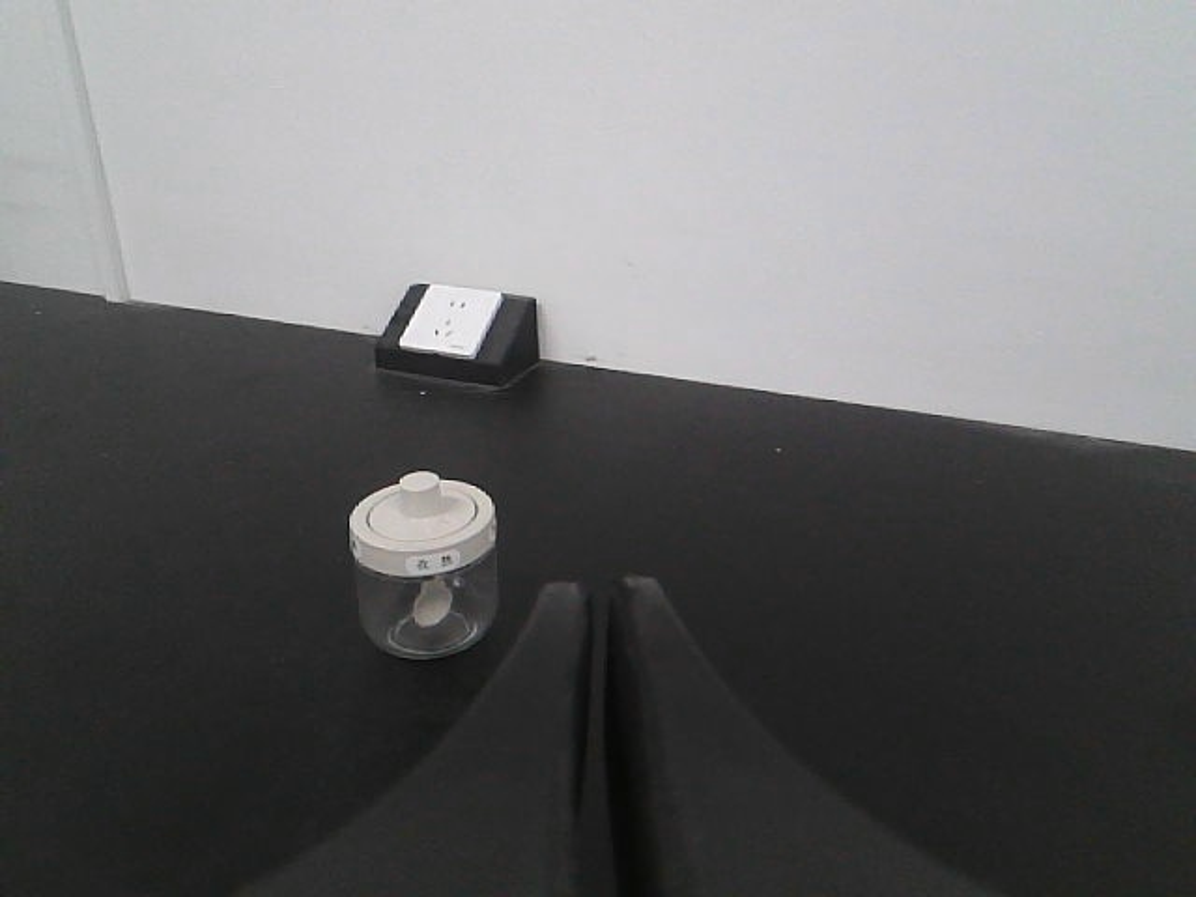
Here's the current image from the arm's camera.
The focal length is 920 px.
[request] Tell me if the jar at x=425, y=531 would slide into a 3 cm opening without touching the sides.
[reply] No
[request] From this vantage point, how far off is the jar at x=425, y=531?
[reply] The jar at x=425, y=531 sits about 0.497 m away.
